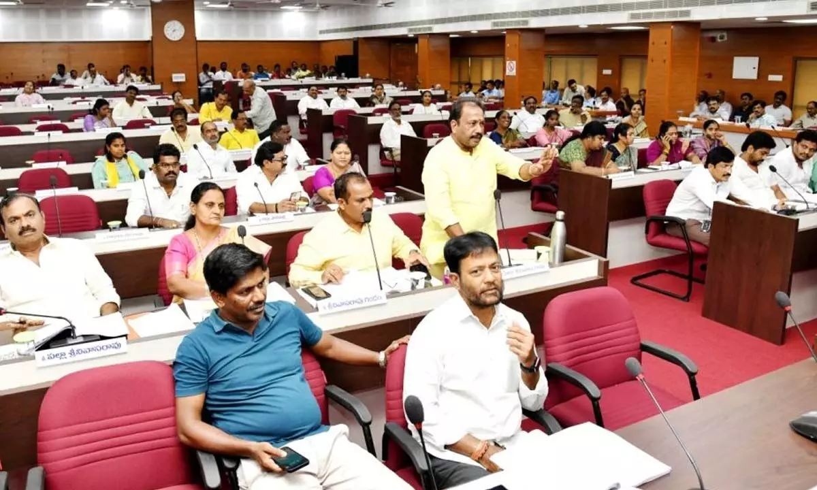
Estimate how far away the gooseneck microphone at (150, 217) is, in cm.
464.1
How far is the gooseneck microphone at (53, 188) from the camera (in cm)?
464.1
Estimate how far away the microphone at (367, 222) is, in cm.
317.8
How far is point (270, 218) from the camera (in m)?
4.40
